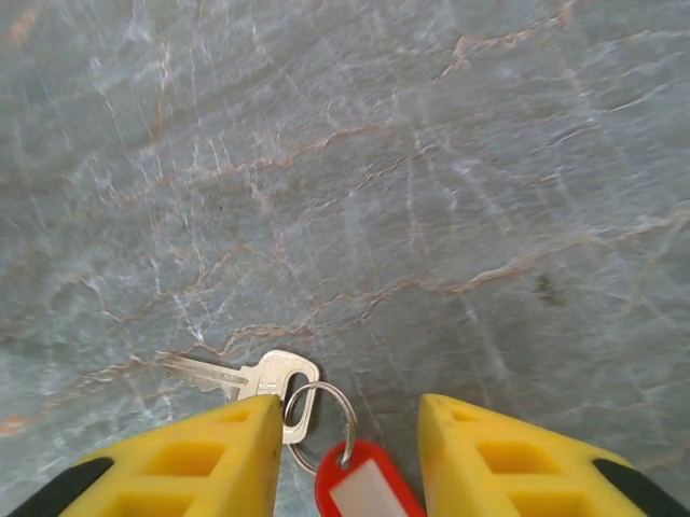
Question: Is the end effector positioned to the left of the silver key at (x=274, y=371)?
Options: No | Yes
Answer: No

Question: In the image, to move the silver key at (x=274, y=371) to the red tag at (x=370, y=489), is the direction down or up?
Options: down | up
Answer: down

